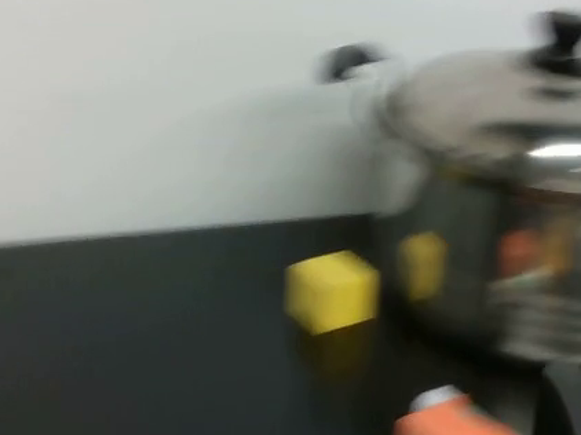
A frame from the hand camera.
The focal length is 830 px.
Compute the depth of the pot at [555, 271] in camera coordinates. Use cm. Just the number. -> 49.3
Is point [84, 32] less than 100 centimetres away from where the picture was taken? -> Yes
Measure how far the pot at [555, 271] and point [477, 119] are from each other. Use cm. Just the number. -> 10.1
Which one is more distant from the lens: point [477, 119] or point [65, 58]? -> point [65, 58]
